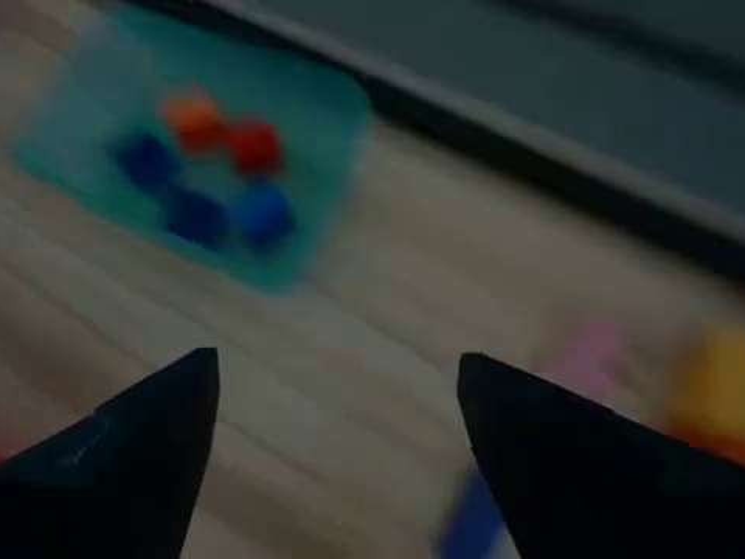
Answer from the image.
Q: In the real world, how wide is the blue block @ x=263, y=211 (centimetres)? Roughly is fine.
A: Approximately 3 centimetres.
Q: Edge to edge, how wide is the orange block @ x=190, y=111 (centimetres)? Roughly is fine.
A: Approximately 3 centimetres.
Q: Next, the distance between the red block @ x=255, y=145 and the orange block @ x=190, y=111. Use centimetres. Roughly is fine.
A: It's about 5 centimetres.
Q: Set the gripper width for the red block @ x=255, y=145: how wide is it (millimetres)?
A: Just about 32 millimetres.
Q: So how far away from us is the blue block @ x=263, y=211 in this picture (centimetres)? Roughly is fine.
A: Maybe 30 centimetres.
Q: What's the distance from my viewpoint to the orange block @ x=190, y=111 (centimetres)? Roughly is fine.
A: 33 centimetres.
